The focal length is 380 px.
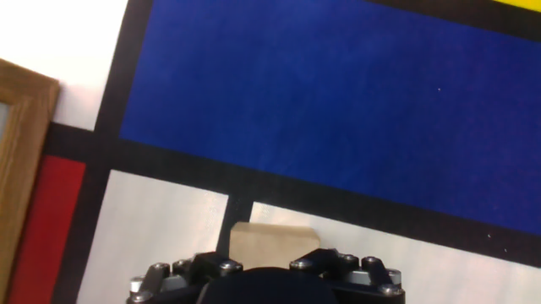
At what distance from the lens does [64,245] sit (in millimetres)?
305

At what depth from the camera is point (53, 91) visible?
0.31 m

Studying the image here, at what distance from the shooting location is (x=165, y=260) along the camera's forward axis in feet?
1.00

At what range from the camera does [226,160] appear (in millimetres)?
312

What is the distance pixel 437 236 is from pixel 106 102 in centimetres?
29.0

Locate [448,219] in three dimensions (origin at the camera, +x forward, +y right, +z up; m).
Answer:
(0.309, 0.142, -0.058)

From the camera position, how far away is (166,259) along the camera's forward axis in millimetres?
305

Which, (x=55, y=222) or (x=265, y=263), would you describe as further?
(x=55, y=222)

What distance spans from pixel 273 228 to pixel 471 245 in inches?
6.27

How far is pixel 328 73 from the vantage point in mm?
319

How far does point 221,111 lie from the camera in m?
0.32

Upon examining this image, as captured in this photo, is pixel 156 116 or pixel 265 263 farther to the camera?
pixel 156 116

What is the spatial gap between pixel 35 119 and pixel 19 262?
11.4cm

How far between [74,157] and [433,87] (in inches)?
11.80

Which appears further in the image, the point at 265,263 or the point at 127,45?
the point at 127,45

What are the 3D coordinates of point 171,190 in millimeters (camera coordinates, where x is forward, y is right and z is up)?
(309, -82, -34)

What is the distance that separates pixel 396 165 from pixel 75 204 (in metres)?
0.26

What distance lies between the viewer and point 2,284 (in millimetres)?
291

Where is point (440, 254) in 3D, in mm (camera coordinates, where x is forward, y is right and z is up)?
(307, 134, -85)

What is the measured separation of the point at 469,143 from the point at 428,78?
6.3 centimetres

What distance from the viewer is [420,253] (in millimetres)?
307
